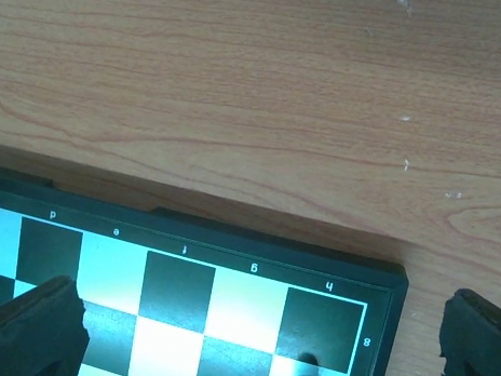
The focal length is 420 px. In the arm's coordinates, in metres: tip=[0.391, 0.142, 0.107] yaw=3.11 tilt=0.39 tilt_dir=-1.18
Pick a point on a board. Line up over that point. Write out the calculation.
Board: pixel (208, 313)
Going straight down, the gripper lands at: (302, 213)
Error right in the image ≈ -0.039 m
Error up in the image ≈ -0.043 m
Image right, in the arm's axes = (cos(yaw), sin(yaw)) = (cos(3.11), sin(3.11)) = (-1.000, 0.032)
Image up, in the arm's axes = (-sin(yaw), cos(yaw)) = (-0.032, -1.000)
Move = error right · image right + error up · image up = -0.039 · (-1.000, 0.032) + (-0.043) · (-0.032, -1.000) = (0.040, 0.042) m
New position = tip + move = (0.391, 0.142) + (0.040, 0.042) = (0.431, 0.184) m
Distance to move = √(0.040² + 0.042²) = 0.058 m
Already lined up (within 0.02 m)? 0.058 ≥ 0.02, so no
